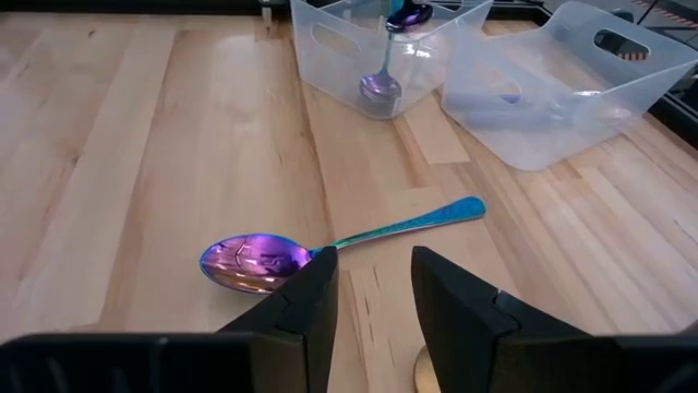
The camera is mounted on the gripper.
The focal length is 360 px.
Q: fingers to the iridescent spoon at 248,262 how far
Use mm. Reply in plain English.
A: 119 millimetres in a straight line.
